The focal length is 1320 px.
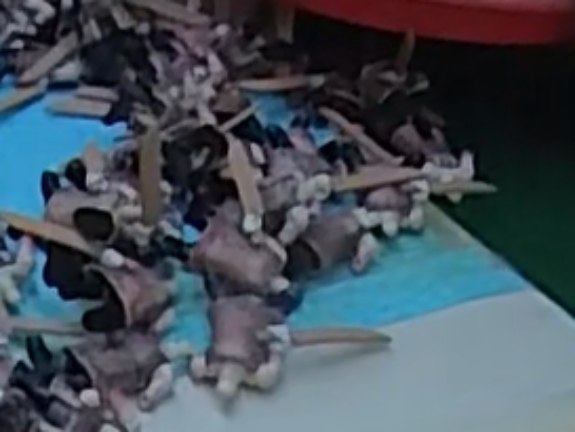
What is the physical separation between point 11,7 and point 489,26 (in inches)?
10.72

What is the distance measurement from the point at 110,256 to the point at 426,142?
7.76 inches

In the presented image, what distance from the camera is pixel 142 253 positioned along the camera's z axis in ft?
1.73

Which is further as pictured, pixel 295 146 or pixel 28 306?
pixel 295 146

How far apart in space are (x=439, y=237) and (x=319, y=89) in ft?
0.40

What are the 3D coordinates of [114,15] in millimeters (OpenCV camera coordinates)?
(-89, -104, 675)

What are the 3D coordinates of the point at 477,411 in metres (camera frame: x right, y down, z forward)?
(0.068, 0.071, 0.481)

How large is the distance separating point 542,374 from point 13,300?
0.688 ft

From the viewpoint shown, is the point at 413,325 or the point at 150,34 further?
the point at 150,34

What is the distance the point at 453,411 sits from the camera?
0.48 meters

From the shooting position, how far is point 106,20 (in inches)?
26.65

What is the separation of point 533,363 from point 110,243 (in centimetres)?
16.9

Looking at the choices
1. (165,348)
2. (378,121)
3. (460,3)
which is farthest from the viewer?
(378,121)

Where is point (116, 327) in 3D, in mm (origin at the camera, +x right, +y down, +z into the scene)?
(-64, 42, 489)

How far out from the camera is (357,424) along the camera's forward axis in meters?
0.47

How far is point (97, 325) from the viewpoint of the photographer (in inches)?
19.24

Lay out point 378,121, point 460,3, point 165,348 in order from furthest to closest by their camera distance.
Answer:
point 378,121, point 460,3, point 165,348

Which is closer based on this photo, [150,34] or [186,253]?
[186,253]

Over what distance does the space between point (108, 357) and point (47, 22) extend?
10.74 inches

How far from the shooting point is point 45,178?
0.57 metres

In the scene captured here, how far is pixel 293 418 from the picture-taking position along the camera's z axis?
0.48 meters

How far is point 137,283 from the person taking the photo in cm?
50.4

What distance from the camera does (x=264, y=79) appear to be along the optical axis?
2.196ft
